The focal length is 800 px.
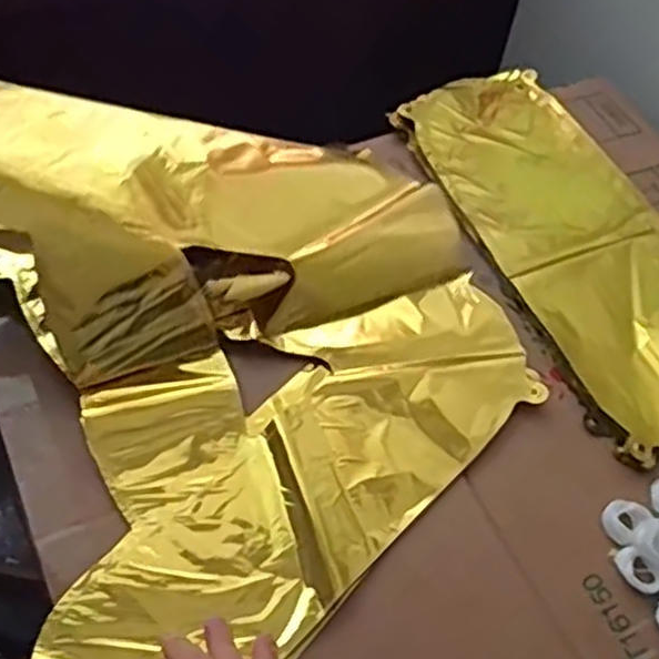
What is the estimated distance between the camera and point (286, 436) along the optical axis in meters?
0.49

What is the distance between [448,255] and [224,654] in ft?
1.03

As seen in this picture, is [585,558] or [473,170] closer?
[585,558]

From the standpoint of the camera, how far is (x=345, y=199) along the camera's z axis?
57.4 cm

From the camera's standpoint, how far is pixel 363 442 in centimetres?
49.4

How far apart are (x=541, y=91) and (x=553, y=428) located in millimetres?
337

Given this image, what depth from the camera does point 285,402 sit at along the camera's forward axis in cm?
50.6

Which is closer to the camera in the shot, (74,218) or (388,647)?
(388,647)

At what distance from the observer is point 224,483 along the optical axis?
18.51 inches

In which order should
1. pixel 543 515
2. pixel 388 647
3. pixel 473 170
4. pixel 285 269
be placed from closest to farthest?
1. pixel 388 647
2. pixel 543 515
3. pixel 285 269
4. pixel 473 170

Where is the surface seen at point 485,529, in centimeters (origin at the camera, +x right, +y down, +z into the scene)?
(9.3, 11.9, 46.9)

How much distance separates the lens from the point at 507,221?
617 millimetres

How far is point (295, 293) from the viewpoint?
0.54 metres

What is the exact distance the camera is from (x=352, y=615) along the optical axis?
43.3cm

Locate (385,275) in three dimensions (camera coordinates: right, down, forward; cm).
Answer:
(3.8, -3.7, 56.0)

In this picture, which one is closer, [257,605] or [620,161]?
[257,605]

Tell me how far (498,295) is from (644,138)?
0.25 meters

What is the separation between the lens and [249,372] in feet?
1.70

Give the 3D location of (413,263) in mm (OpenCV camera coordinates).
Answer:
(58, -45, 565)

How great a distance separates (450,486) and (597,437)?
0.11m

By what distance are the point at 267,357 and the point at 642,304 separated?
0.27m

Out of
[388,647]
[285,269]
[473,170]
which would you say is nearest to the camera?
[388,647]
